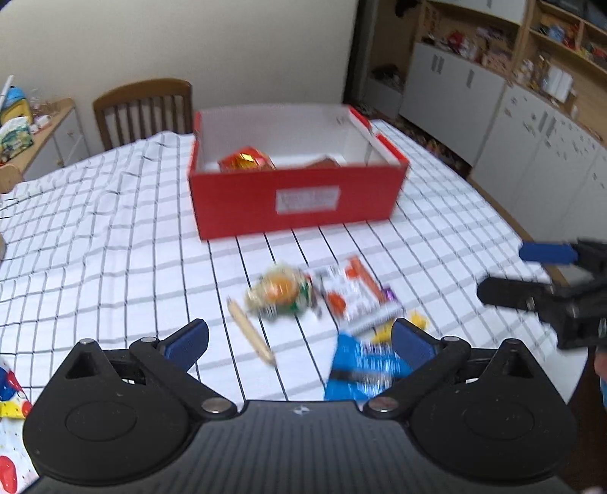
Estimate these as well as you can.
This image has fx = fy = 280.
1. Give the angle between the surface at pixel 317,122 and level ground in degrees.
roughly 84 degrees
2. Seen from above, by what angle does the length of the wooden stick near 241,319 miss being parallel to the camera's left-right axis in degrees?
roughly 53 degrees
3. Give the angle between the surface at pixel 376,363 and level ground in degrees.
roughly 17 degrees
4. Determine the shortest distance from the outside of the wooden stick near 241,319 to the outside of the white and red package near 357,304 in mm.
roughly 70 mm
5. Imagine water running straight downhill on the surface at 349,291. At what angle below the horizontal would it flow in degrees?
roughly 10 degrees
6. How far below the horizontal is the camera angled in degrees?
roughly 47 degrees
